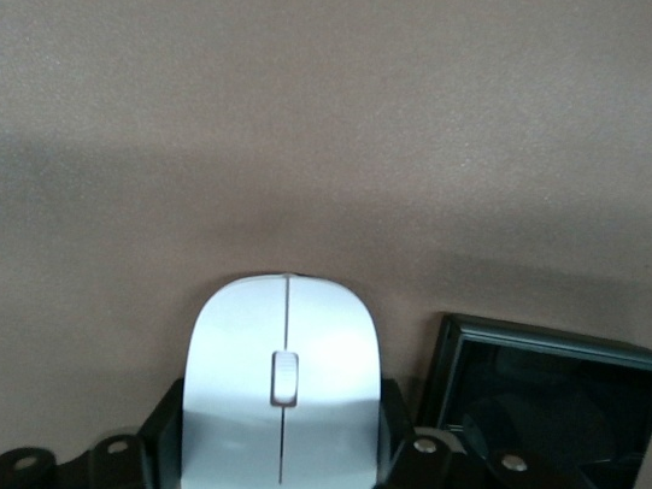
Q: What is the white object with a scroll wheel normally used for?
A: Moving a computer's pointer and clicking
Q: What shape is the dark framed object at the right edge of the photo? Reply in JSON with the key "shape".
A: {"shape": "rectangular"}
Q: How far back from the lens is the mouse at 283,396? Answer in m.
A: 0.128
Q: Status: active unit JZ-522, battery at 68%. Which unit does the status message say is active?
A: JZ-522
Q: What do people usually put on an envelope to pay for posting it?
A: A postage stamp
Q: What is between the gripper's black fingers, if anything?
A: A white computer mouse is between the gripper's fingers.
